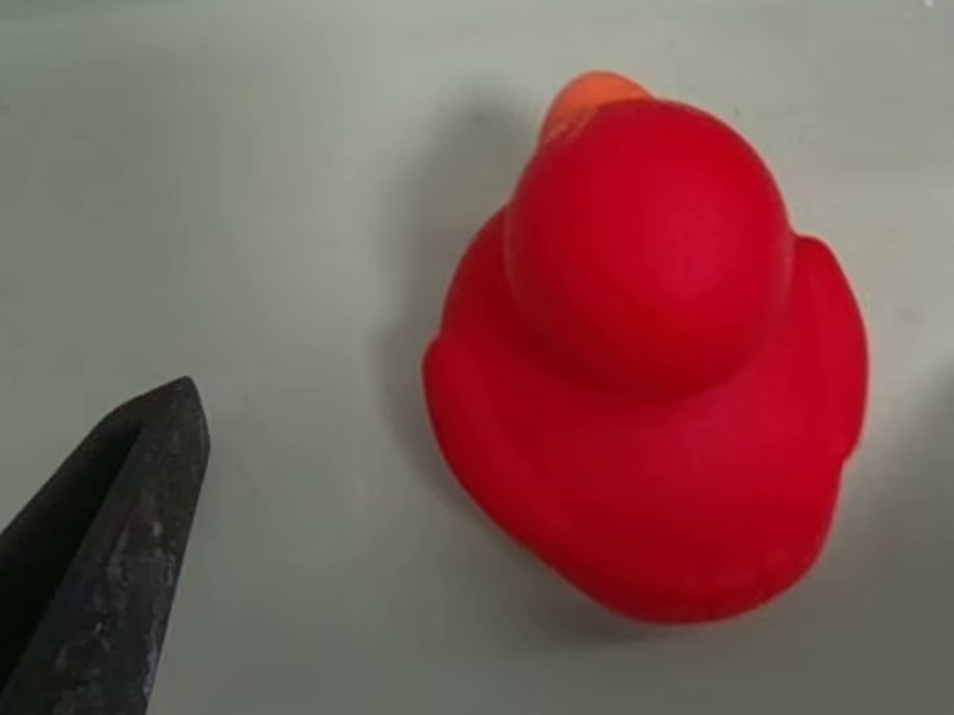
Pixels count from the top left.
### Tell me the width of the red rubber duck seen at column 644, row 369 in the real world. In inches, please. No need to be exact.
Approximately 2in.

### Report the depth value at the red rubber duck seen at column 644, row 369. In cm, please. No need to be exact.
Somewhere near 11cm.

